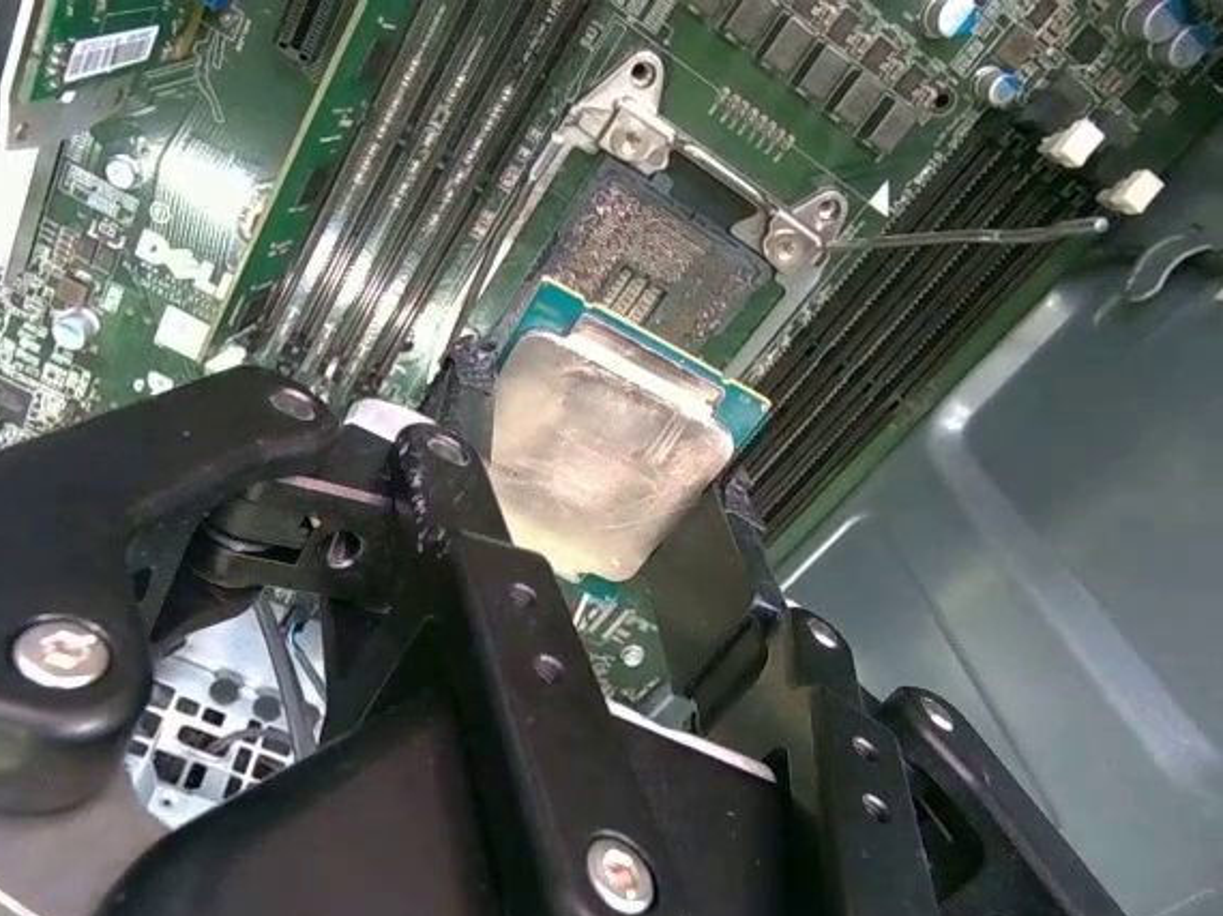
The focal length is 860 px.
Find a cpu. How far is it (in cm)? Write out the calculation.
Location: (608, 455)
Endpoints: (493, 387), (692, 503)
Apparent span = √((692 - 493)² + (503 - 387)²) = 230 px
Actual span ≈ 4.1 cm
Depth = focal length · actual span / apparent span = 860 · 4.1 / 230 = 15.3 cm
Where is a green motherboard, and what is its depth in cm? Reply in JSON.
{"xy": [172, 191], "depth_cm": 20.5}
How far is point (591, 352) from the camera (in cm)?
13.7
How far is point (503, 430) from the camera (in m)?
0.144
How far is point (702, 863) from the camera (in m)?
0.076
